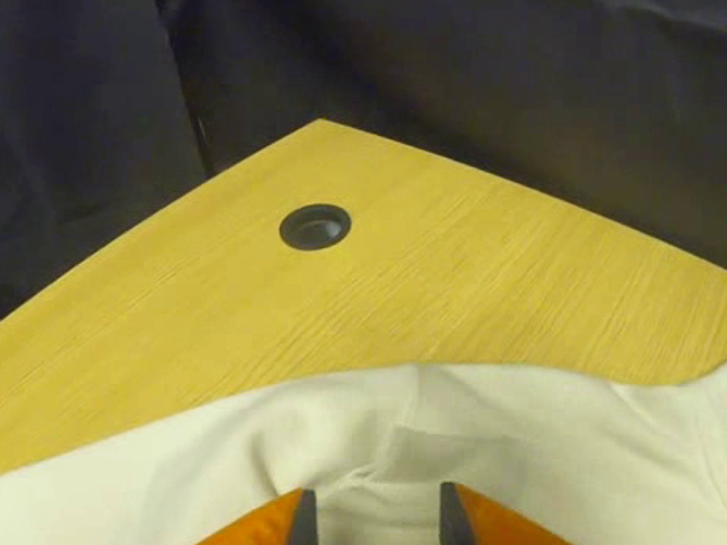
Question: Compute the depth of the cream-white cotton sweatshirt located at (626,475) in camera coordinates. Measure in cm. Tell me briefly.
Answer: Depth: 20.4cm.

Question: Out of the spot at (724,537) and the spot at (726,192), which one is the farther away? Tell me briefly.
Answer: The spot at (726,192) is the more distant one.

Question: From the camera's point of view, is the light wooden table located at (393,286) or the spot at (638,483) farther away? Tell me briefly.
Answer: The light wooden table located at (393,286) sits farther back.

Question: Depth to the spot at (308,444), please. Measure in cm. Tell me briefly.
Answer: Estimated at 22.3cm.

